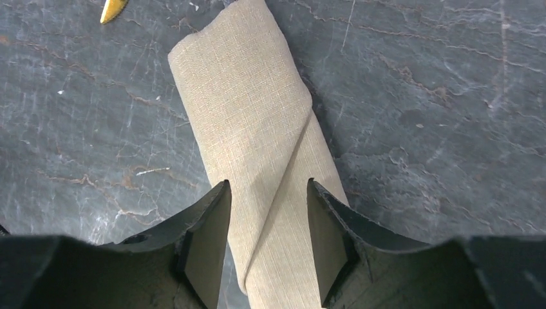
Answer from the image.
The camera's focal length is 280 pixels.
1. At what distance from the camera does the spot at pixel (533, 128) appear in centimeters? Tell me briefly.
That's 15.4 cm.
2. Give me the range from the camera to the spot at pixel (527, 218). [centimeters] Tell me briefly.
Depth: 15.8 cm.
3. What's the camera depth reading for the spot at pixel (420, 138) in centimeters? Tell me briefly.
It's roughly 17.0 cm from the lens.
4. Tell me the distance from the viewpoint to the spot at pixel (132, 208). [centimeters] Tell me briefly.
About 23.7 cm from the camera.
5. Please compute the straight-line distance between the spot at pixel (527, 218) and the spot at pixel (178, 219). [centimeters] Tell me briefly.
Best guess: 19.0 cm.
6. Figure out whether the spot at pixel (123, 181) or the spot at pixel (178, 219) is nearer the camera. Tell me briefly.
The spot at pixel (178, 219) is in front.
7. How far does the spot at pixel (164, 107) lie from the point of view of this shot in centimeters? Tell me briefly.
Depth: 22.0 cm.
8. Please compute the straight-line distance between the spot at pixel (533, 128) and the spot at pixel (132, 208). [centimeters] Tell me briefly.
About 28.5 cm, straight-line.
